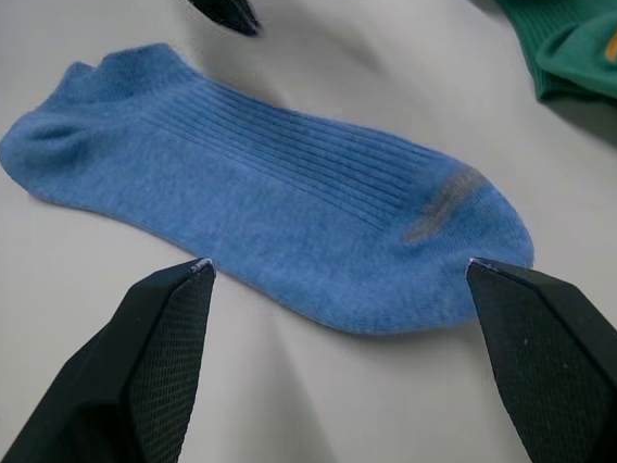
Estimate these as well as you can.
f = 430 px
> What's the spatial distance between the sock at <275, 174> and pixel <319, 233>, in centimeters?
3.5 centimeters
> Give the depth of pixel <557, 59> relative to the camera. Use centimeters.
18.3 centimeters
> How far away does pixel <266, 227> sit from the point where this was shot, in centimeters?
16.5 centimeters
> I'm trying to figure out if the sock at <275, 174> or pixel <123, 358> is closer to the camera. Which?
Pixel <123, 358>
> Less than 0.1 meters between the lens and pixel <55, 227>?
Nope
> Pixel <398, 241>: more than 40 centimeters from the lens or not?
Nope
